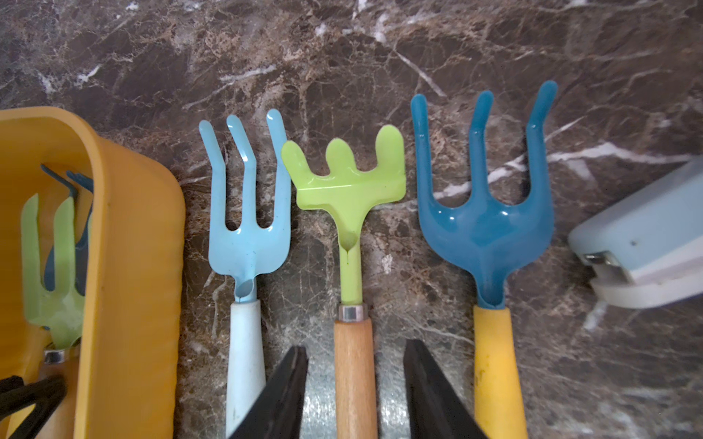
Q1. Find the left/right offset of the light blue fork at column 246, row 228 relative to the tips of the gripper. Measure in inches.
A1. From here, 2.8 inches left.

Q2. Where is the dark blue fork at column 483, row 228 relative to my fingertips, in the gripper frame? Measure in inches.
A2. The gripper should go 3.0 inches right, 0.8 inches up and 2.5 inches forward.

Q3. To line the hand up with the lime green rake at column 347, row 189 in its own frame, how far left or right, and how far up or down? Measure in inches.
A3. Move 0.1 inches left and 1.3 inches up.

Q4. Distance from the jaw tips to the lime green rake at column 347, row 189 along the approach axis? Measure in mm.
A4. 86 millimetres from the fingertips.

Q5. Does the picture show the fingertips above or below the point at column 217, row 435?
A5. In the picture, the fingertips are above the point at column 217, row 435.

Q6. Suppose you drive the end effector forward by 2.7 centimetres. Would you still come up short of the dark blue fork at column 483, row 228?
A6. yes

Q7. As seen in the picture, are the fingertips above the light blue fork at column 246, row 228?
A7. No.

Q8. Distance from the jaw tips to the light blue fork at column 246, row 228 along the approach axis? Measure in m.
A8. About 0.086 metres.

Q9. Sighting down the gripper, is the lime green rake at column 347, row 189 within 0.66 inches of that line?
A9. no

